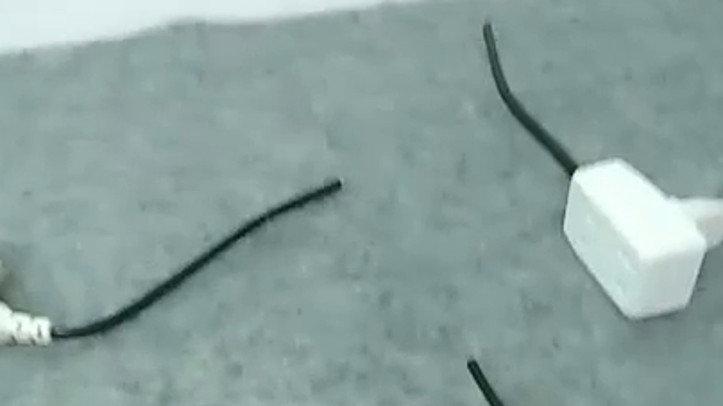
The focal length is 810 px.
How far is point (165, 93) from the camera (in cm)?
38.1
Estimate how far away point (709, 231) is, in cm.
25.8
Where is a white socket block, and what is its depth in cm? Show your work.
Location: (634, 236)
Endpoints: (578, 169), (688, 303)
Size in pixels = √((688 - 578)² + (303 - 169)²) = 173 px
Physical size ≈ 5.5 cm
Depth = focal length · physical size / size in pixels = 810 · 5.5 / 173 = 25.8 cm
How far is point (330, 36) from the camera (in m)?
0.397
